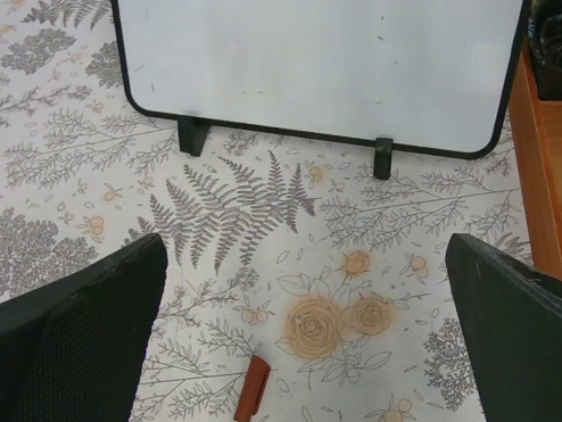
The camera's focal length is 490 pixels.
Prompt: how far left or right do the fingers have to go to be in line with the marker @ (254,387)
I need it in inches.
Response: Left by 1.4 inches

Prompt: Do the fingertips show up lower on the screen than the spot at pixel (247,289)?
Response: No

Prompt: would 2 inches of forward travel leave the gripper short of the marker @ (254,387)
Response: No

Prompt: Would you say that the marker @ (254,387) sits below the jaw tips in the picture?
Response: Yes

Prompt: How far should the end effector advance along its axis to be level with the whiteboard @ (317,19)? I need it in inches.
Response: About 8.9 inches

